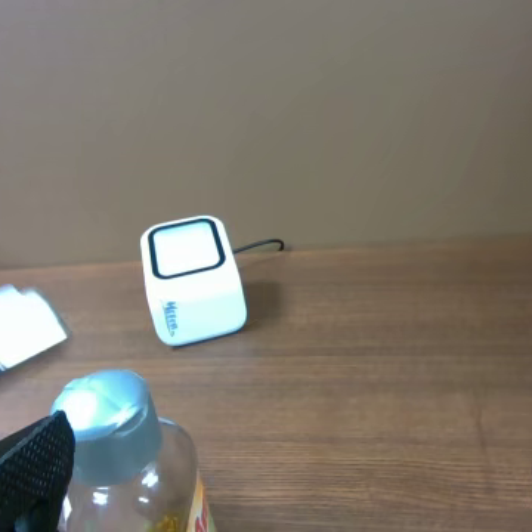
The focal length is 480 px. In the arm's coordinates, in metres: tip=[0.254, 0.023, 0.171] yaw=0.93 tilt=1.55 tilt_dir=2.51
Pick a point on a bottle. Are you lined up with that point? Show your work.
Bottle: at (136, 488)
Going straight down, the gripper lands: below the picture
Gap right in the picture ~ -0.060 m
Gap up in the picture ~ 0.035 m
Picture right, in the arm's axes = (cos(yaw), sin(yaw)) = (cos(0.93), sin(0.93)) = (0.598, 0.802)
Picture up, in the arm's axes = (-sin(yaw), cos(yaw)) = (-0.802, 0.598)
Move = gap right * picture right + gap up * picture up = -0.060 * (0.598, 0.802) + 0.035 * (-0.802, 0.598) = (-0.064, -0.027) m
Target = tip + move = (0.254, 0.023) + (-0.064, -0.027) = (0.190, -0.004) m
Distance to move = sqrt((-0.064)**2 + (-0.027)**2) = 0.069 m
Lined up (within 0.02 m)? 0.069 >= 0.02, so no
